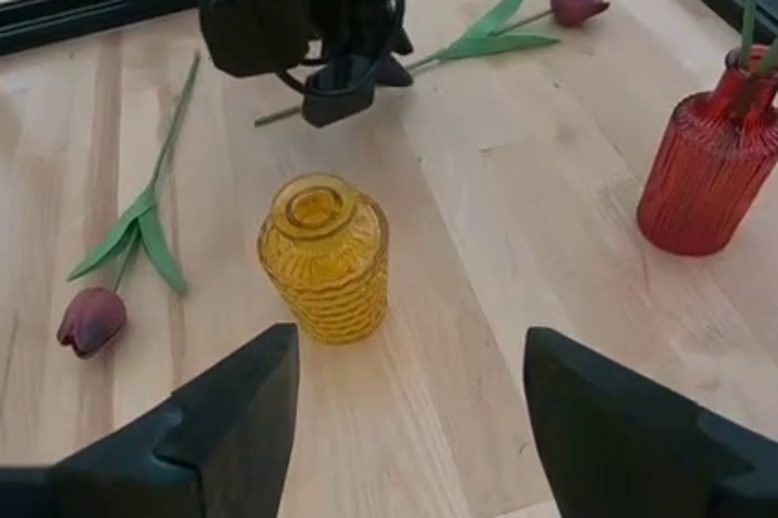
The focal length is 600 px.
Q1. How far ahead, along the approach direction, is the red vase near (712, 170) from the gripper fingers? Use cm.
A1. 22.1cm.

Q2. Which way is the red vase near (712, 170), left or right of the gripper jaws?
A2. Right.

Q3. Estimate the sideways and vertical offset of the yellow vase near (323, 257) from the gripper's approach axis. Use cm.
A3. Left by 3.0cm, down by 5.7cm.

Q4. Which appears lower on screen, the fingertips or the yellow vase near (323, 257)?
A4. The fingertips.

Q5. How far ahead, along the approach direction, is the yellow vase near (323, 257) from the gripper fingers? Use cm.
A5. 18.7cm.

